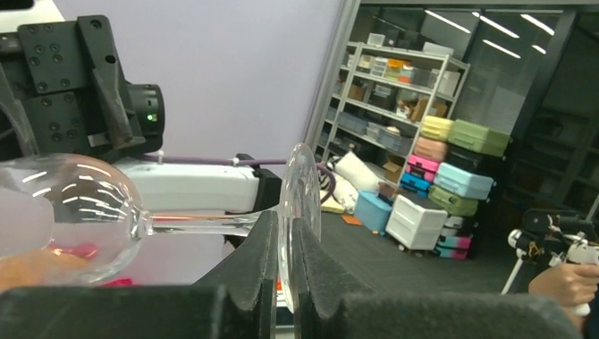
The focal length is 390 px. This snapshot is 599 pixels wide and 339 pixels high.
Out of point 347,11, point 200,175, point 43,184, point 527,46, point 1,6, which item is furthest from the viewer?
point 527,46

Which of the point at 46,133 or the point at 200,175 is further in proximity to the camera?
the point at 200,175

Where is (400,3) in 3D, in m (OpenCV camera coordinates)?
(1.194, -1.983, 4.630)

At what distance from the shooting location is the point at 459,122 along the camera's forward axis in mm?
3733

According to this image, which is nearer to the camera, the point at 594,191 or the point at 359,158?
the point at 594,191

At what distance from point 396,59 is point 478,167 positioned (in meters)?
1.592

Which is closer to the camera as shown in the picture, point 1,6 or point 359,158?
point 1,6

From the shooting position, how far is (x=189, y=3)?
67.8 cm

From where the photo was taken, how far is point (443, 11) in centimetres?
439.8

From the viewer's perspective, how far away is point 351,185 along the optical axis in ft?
13.597

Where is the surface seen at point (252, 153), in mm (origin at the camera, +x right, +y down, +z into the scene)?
(-104, -35, 843)

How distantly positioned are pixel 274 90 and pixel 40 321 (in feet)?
2.643

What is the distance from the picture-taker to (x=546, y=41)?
3.815 metres

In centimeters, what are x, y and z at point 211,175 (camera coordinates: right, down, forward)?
(-10.5, 0.7, 45.5)

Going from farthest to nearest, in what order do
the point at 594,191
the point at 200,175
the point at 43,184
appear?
the point at 594,191, the point at 200,175, the point at 43,184

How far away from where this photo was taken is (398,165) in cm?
429.4

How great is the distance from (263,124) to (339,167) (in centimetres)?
342.5

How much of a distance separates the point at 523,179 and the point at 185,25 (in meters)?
4.129

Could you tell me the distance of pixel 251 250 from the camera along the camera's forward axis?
10.0 cm

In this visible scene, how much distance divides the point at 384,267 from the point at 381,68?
249.0 centimetres

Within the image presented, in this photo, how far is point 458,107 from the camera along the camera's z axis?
4.309 meters

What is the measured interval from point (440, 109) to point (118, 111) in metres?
4.344

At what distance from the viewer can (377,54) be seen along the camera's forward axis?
4.628 meters
